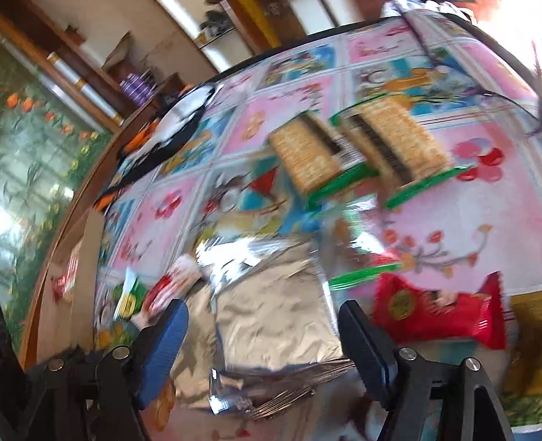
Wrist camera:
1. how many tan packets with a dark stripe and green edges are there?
there are two of them.
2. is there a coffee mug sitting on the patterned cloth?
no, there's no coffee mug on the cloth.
3. Let me know the depth of the spot at (x=354, y=229). I need it in cm.
12 cm.
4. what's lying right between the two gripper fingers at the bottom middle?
it's a shiny silver packet with a brownish front.
